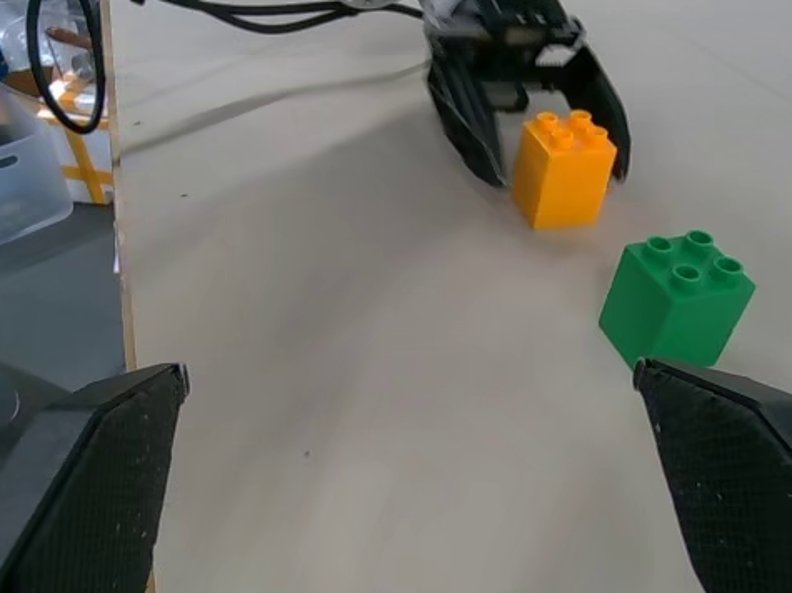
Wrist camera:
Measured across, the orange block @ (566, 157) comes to 3.8 centimetres.
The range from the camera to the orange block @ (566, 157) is 26.3 centimetres.
